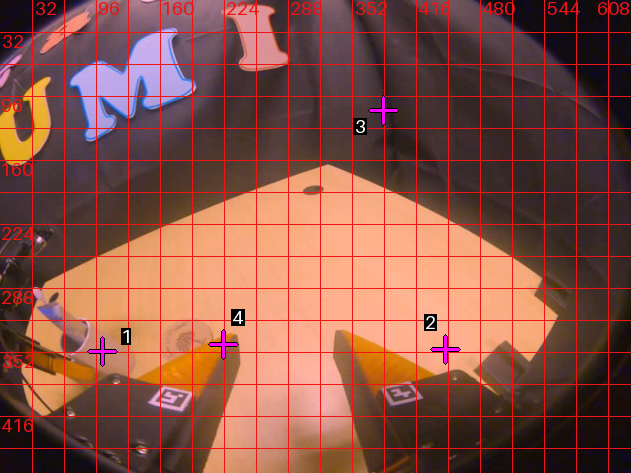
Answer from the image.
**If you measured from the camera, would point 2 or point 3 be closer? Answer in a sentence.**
I'd say point 2.

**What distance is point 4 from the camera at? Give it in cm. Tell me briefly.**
12.1cm or so.

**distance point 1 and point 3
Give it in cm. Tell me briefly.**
approx 92.2cm

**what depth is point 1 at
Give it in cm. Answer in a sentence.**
Its depth is about 17.8cm.

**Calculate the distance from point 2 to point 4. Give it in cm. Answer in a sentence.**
It comes to 25.5cm.

